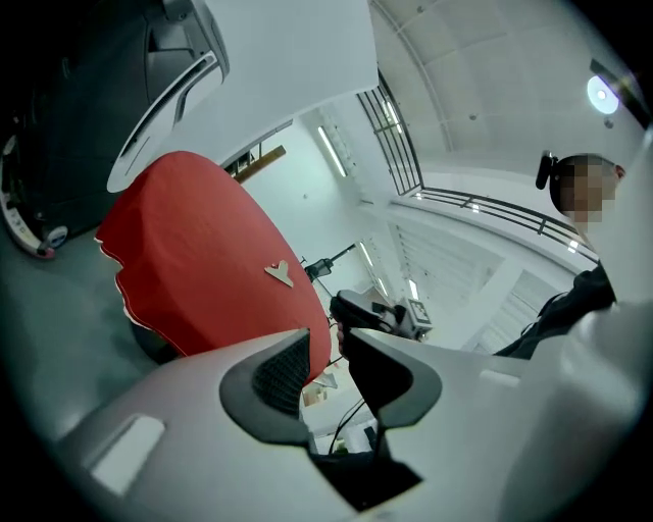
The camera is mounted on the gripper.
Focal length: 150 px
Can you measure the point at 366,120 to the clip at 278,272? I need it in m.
3.22 m
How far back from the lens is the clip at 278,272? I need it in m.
0.57 m
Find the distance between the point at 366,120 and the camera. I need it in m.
2.24 m
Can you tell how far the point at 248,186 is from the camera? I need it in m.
3.26 m
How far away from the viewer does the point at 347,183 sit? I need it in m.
3.90 m
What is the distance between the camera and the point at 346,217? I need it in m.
4.35 m
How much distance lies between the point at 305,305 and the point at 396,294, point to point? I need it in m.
5.89 m
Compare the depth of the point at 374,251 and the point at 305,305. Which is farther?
the point at 374,251
